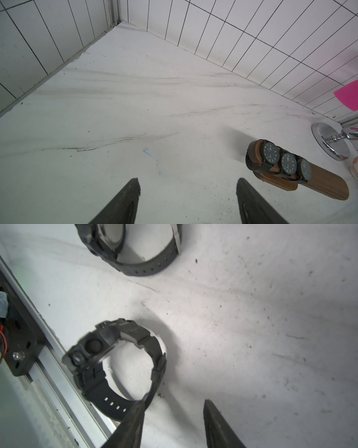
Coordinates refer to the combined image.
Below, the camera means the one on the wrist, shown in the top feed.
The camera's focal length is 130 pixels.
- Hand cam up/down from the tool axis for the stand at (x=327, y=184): down
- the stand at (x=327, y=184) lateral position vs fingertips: right by 0.31 meters
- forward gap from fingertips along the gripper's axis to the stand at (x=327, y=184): 0.11 meters
